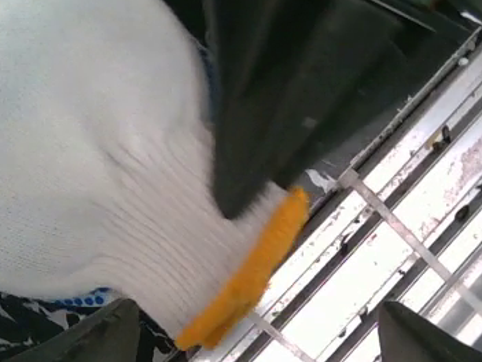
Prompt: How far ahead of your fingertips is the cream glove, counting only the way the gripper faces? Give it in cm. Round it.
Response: 11

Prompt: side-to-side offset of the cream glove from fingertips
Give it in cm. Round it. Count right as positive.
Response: -10

